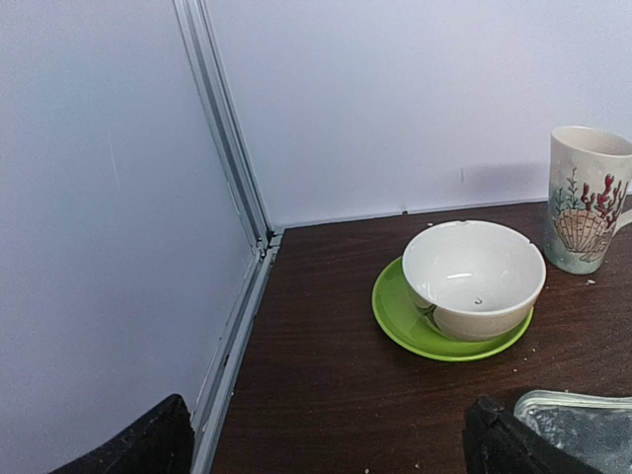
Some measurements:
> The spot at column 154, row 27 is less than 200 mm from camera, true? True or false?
False
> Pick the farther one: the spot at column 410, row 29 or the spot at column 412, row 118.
The spot at column 412, row 118 is the farther one.
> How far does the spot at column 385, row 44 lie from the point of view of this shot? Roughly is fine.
That's 360 mm.
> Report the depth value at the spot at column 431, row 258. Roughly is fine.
The spot at column 431, row 258 sits about 288 mm away.
